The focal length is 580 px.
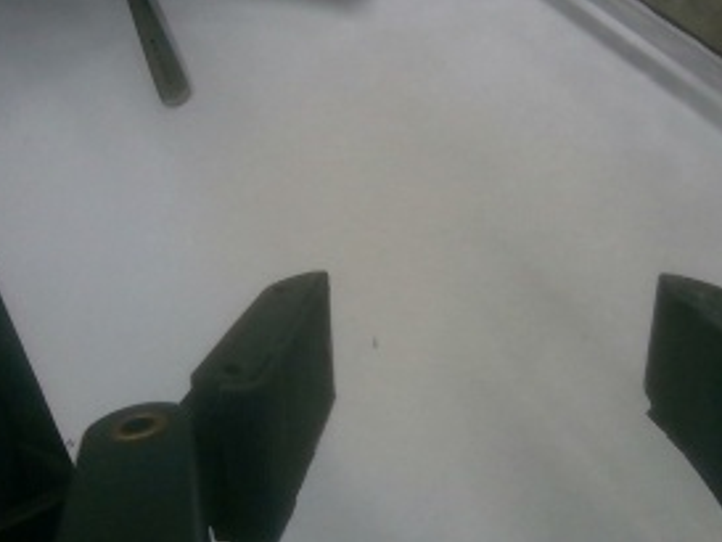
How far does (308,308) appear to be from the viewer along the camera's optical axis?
0.299ft

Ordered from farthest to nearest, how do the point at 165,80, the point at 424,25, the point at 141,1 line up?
the point at 141,1, the point at 165,80, the point at 424,25

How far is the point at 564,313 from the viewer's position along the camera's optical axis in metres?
0.175

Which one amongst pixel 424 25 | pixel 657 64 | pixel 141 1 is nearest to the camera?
pixel 657 64

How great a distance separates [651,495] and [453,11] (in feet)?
0.638

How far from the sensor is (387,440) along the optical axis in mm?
176

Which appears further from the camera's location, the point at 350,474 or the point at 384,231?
the point at 384,231

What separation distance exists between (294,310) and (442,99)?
15.4 centimetres

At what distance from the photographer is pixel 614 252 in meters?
0.178

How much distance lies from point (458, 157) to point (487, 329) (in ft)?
0.217

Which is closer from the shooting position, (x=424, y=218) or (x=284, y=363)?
(x=284, y=363)

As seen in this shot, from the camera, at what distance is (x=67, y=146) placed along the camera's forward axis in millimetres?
260

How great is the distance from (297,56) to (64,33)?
0.122 meters

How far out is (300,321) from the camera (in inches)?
3.41

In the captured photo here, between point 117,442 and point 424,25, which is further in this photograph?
point 424,25

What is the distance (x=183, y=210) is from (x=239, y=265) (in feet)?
0.119

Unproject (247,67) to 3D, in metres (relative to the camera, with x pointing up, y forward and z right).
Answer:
(0.087, 0.252, -0.047)

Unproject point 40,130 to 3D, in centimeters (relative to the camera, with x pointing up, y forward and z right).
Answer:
(6.1, 26.8, -13.7)

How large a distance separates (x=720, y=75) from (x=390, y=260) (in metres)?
0.136

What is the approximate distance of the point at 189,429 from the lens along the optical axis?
69 millimetres

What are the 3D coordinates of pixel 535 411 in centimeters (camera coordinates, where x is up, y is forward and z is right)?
(-4.2, 16.6, 5.2)

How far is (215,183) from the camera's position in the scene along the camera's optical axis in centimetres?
23.2

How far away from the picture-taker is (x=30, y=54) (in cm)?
29.0
